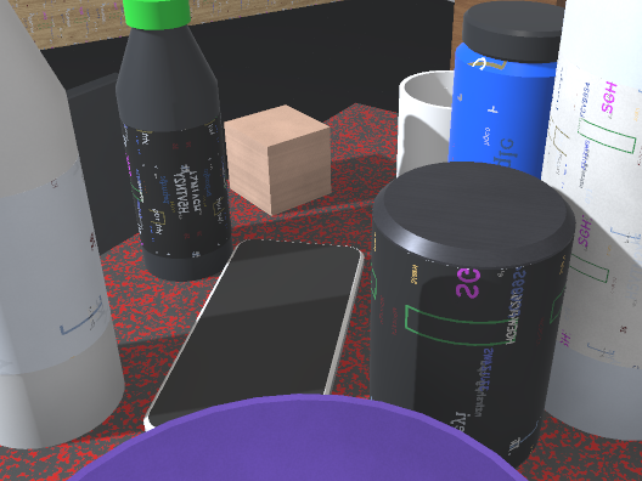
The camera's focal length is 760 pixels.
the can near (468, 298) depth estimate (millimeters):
251
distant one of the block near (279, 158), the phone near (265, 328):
block
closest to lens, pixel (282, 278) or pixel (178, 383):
pixel (178, 383)
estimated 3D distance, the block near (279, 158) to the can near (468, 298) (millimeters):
242
